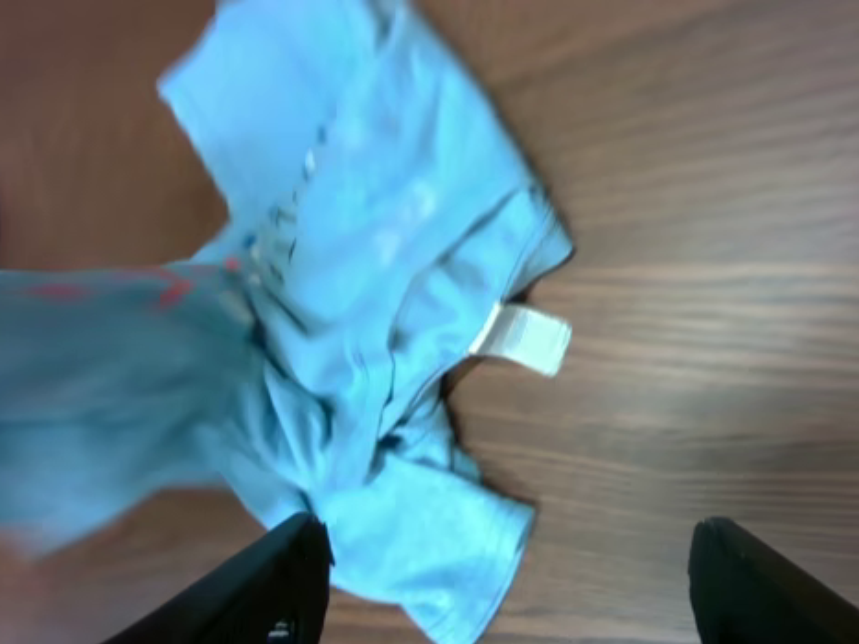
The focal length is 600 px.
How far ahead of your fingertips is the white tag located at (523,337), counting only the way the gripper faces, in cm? 19.6 cm from the fingertips.
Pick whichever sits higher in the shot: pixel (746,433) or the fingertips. In the shot, pixel (746,433) appears higher than the fingertips.
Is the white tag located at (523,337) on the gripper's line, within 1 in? No.
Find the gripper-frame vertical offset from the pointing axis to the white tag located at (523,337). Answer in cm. It's 5.6 cm down in the gripper's frame.
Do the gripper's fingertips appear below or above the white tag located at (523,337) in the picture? The gripper's fingertips appear below the white tag located at (523,337) in the picture.
